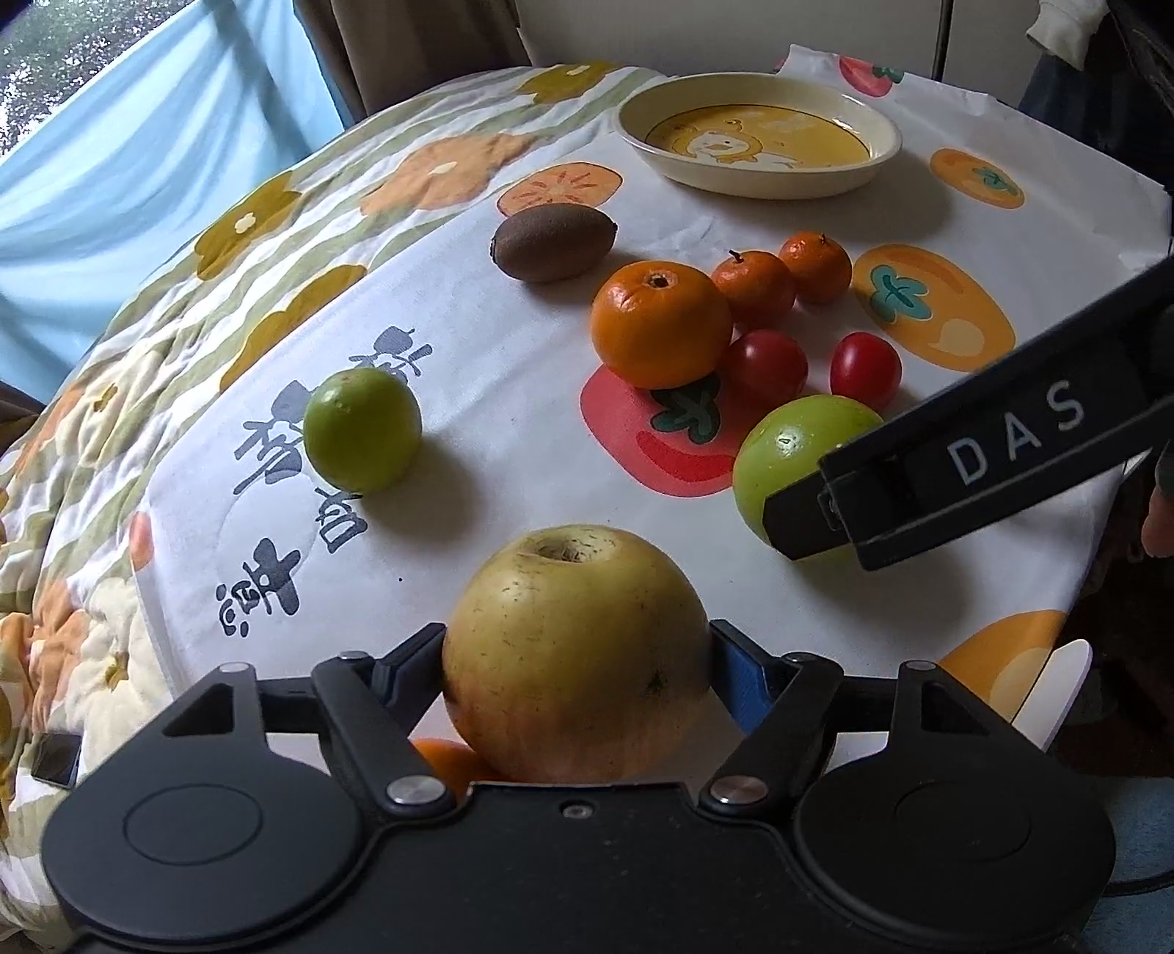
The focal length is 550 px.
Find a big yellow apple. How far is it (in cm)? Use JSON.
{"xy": [577, 654], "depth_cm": 10.7}
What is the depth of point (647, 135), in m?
0.329
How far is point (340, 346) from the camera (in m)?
0.289
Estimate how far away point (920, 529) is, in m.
0.081
